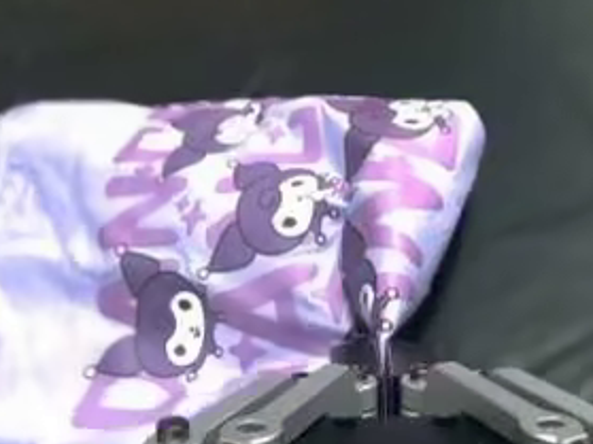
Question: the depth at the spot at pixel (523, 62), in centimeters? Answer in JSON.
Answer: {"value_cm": 31.7}

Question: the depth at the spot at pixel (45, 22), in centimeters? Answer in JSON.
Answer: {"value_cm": 56.5}

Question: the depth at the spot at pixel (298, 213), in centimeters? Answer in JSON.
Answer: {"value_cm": 23.6}

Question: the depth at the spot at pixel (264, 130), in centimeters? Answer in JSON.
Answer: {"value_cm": 27.0}

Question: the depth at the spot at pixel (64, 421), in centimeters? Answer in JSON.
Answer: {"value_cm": 25.9}

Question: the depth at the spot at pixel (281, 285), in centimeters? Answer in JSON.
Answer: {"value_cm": 25.0}

